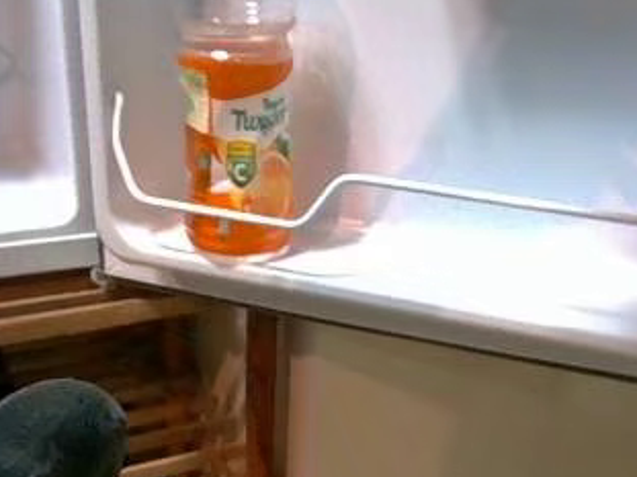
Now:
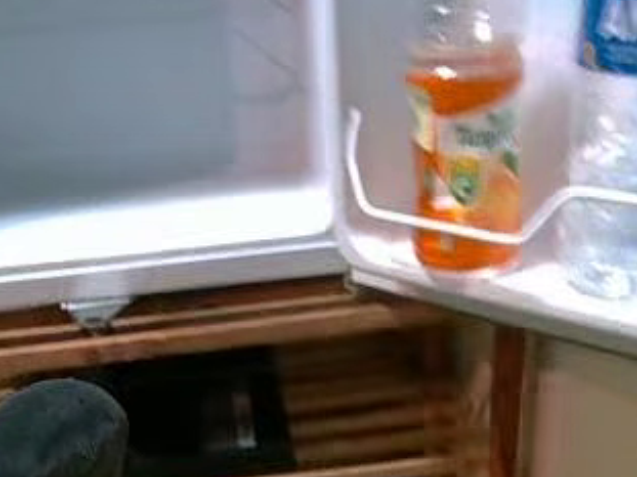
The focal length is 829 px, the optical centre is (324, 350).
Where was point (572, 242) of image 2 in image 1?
[345, 225]
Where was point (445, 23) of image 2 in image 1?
[219, 5]
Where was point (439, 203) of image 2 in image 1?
[216, 188]
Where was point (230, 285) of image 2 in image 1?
out of view
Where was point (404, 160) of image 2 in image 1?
[171, 145]
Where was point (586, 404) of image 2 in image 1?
[339, 385]
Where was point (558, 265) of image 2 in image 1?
[330, 247]
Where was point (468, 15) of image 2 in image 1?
out of view
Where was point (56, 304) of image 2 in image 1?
out of view
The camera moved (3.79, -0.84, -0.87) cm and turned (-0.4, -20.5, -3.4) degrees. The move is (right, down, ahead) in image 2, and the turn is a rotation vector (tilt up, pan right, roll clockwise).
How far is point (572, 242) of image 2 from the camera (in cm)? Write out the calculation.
Match in image 1: (345, 225)
Lens distortion: small
Without the rotation = (345, 225) rotated by (0.4, 20.5, 3.4) degrees = (667, 220)
Disparity in x = 667 - 572 = 95 px
Pixels from centre = 667 - 324 = 343 px
Depth = (focal length · move right - pixels from centre · move ahead) / disparity = (829 · 3.79 - 343 · (-0.87)) / 95 = (3141.91 - (-298.41)) / 95 = 3440.32 / 95 = 36.2 cm
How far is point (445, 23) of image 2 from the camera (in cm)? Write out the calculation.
Match in image 1: (219, 5)
Lens distortion: small
Without the rotation = (219, 5) rotated by (0.4, 20.5, 3.4) degrees = (541, -7)
Disparity in x = 541 - 445 = 96 px
Pixels from centre = 541 - 324 = 217 px
Depth = (focal length · move right - pixels from centre · move ahead) / disparity = (829 · 3.79 - 217 · (-0.87)) / 96 = (3141.91 - (-188.79)) / 96 = 3330.7 / 96 = 34.7 cm
